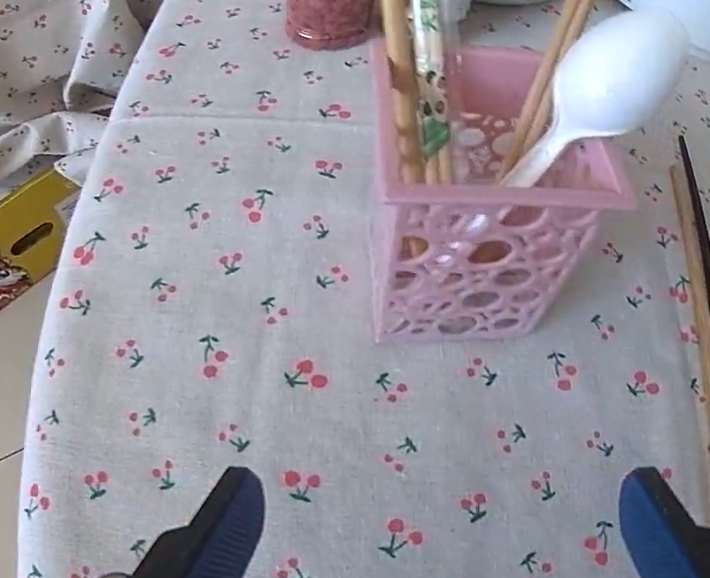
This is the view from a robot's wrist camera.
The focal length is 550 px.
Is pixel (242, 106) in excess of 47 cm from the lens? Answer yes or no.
No

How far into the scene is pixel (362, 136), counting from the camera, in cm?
28.7 cm

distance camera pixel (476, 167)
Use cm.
23.0 cm

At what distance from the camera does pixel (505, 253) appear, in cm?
17.7 cm

